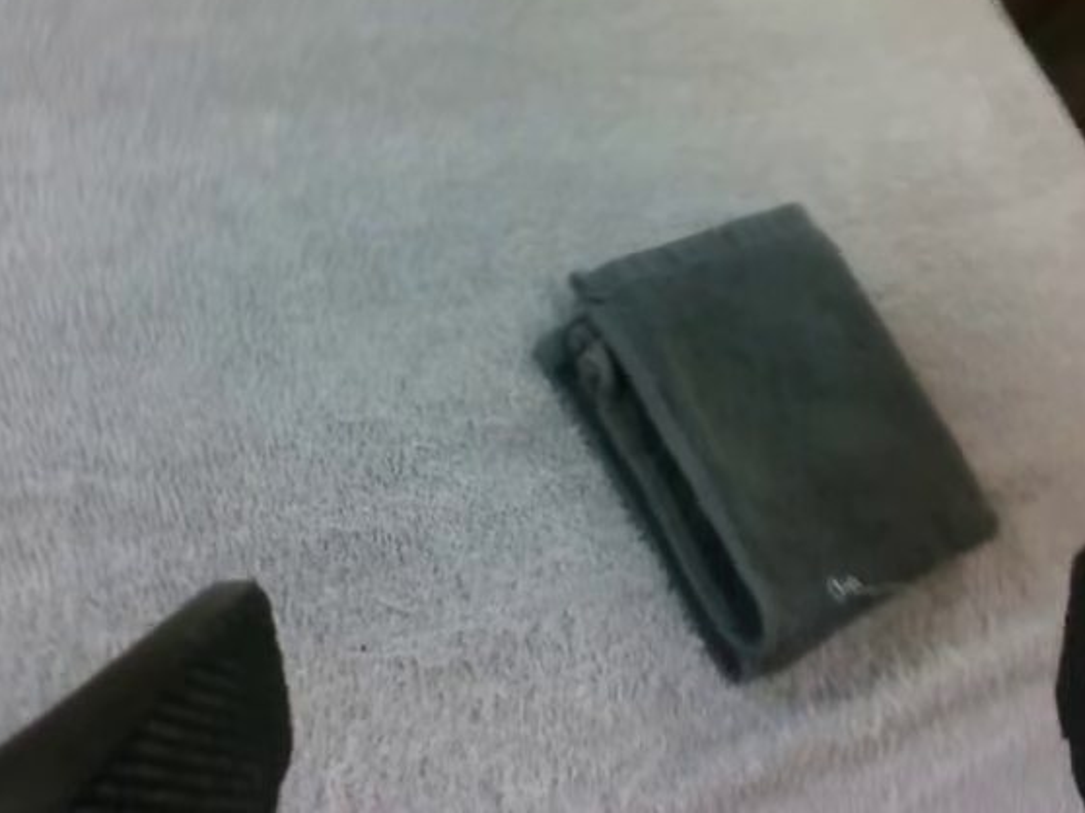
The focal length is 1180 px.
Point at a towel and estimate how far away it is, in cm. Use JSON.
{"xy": [751, 399], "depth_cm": 40.6}
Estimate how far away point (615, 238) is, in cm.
47.5
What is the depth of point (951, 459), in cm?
44.5
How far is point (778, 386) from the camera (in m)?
0.414
